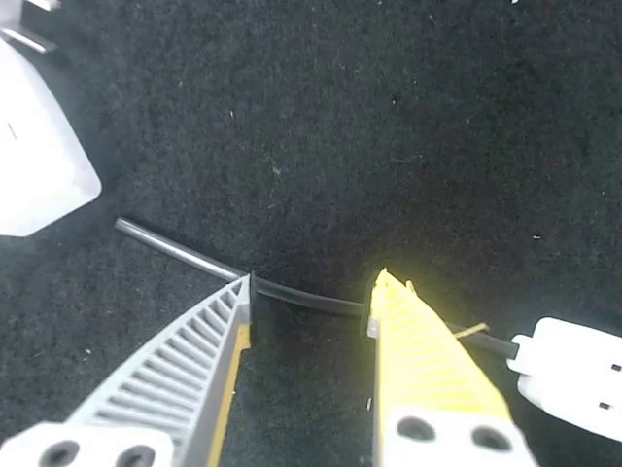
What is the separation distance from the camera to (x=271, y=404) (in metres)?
0.14

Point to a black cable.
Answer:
(180, 253)

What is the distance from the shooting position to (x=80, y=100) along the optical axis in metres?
0.14

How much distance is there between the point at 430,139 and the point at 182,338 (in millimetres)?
102

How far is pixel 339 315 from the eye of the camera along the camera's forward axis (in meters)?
0.15

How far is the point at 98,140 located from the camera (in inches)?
5.62

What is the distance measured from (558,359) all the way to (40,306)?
160 millimetres

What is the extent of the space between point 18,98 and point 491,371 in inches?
6.55

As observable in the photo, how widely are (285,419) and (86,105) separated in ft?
0.39

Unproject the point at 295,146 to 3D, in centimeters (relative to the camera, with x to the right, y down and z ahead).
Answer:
(-0.1, -2.7, 14.7)

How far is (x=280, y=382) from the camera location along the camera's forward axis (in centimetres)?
14.4

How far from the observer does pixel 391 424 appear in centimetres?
7.5

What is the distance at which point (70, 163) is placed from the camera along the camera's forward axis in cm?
12.3

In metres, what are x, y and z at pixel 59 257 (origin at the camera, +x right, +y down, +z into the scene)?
(-0.076, 0.010, 0.141)

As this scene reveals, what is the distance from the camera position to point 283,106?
14.7 cm

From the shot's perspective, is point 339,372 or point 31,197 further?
point 339,372

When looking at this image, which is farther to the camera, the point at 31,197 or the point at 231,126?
the point at 231,126
